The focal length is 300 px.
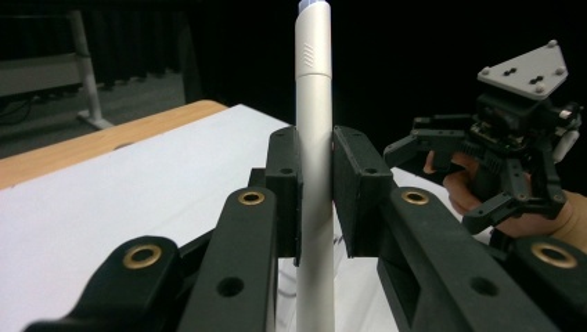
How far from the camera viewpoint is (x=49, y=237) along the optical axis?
29.6 centimetres

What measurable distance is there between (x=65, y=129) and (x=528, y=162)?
6.695 feet

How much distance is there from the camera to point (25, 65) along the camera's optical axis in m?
1.364

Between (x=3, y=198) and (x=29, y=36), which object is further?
(x=29, y=36)

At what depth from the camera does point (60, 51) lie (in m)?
1.502

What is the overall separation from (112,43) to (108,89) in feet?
1.103

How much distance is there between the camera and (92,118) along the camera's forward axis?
1.665 m

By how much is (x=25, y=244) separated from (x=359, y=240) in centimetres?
34.8

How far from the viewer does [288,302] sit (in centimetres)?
27.9

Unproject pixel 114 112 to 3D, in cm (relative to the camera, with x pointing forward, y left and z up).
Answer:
(189.4, 113.8, 34.0)

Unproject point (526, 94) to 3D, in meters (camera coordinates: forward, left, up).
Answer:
(0.225, -0.176, 0.054)

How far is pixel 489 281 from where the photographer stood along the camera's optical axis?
0.048 metres

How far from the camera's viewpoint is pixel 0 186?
363mm

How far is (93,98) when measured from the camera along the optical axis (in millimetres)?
1613

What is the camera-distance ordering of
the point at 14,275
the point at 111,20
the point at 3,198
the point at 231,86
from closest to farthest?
1. the point at 14,275
2. the point at 3,198
3. the point at 231,86
4. the point at 111,20

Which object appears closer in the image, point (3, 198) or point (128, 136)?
point (3, 198)

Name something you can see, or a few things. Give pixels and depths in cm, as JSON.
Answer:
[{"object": "marker", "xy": [314, 172], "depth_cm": 10.1}]

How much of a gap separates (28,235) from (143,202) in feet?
0.350
